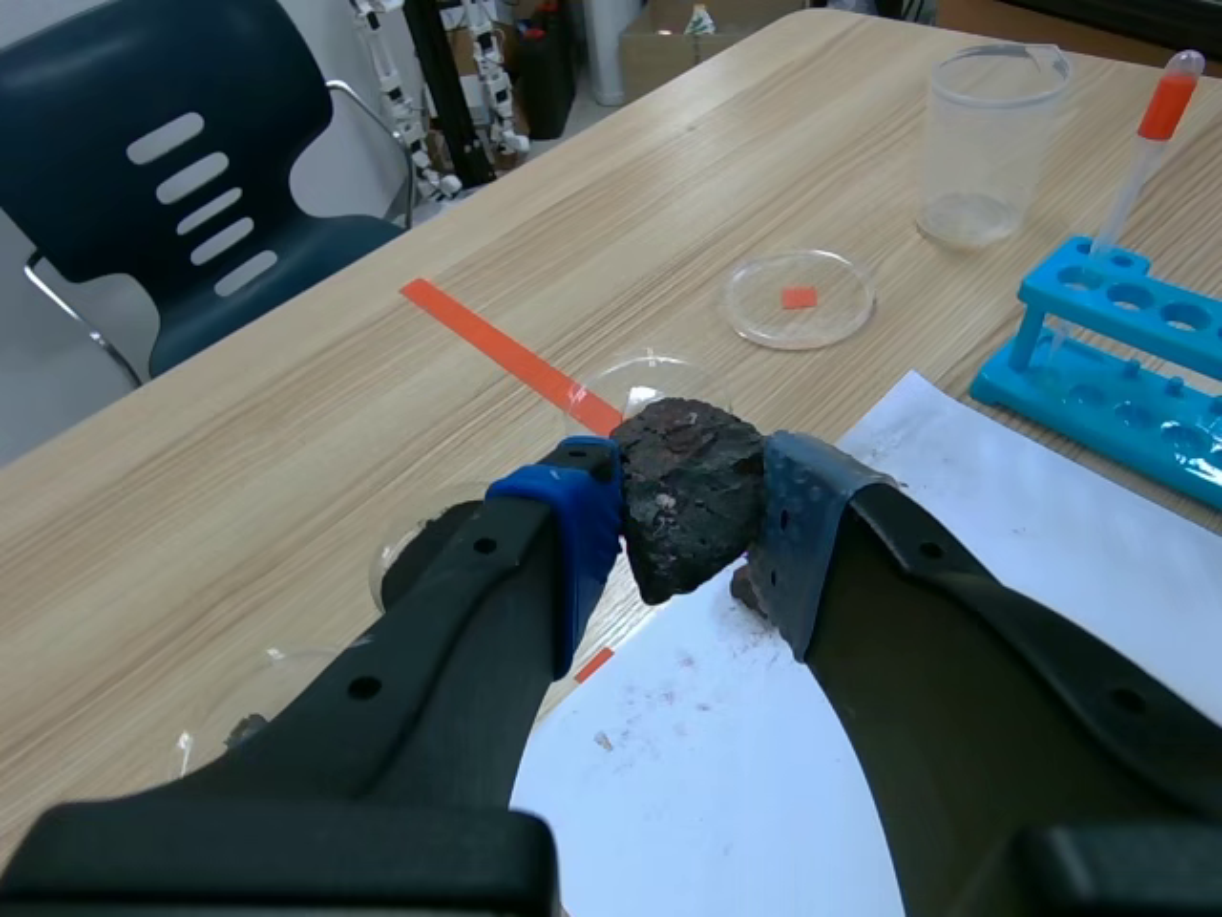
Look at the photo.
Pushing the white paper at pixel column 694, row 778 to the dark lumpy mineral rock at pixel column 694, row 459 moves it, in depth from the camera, closer
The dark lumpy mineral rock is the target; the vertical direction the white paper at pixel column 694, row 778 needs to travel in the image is up.
